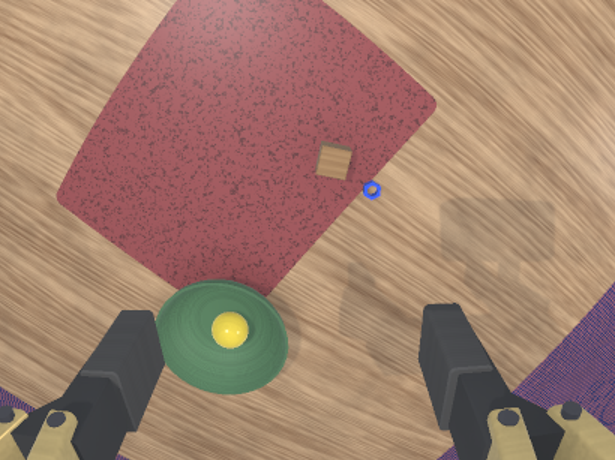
Q1. sideways offset the cube vs gripper
Reply in plain English.
A1. The lateral move that lines the hand up with the cube is 2.5 cm to the right.

Q2. For the next grasp on the ball, shift left or shift right? Reply in plain English.
A2. Measured against the claw, the ball lies left.

Q3. Along the hand's own axes, what displacement gets it to the bowl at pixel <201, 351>? Reply in plain English.
A3. To bring the fingertips to the bowl, the gripper must move 12.5 cm to the left, 23.0 cm down and 30.9 cm forward.

Q4. Looking at this frame, how far are the fingertips from the nut? Reply in plain English.
A4. The gap between the jaw tips and the nut is about 32.5 cm.

Q5. Do I correct left or right to get aligned with the spot at pixel <383, 144>? Reply in plain English.
A5. To grasp the spot at pixel <383, 144>, the jaws have to slide right.

Q6. The spot at pixel <134, 108> on the left side of the tool? Answer yes or no.
A6. yes

Q7. From fingertips to the spot at pixel <210, 146>, what's the distance? Reply in plain English.
A7. Measured from the fingertips, the spot at pixel <210, 146> is 33.2 cm away.

